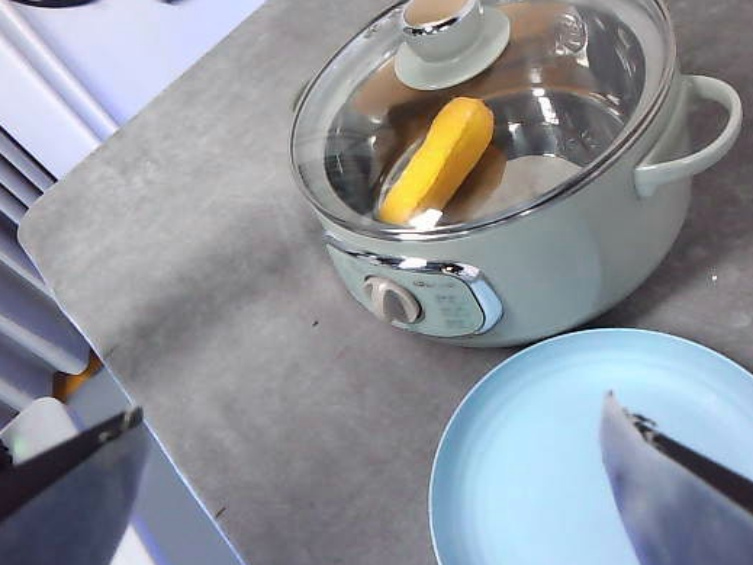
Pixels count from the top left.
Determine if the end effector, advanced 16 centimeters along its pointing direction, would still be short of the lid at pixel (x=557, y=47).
yes
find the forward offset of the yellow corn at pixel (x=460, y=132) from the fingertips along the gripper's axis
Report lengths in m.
0.358
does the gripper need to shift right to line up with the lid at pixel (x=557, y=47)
yes
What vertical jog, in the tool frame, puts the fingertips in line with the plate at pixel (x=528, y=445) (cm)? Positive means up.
-15.4
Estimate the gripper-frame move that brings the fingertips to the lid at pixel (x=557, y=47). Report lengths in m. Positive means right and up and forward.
[0.126, 0.070, 0.378]
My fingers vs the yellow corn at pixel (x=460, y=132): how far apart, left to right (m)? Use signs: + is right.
0.058
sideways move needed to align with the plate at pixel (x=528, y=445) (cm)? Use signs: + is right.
9.1
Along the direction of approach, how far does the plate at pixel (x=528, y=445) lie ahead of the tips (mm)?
222
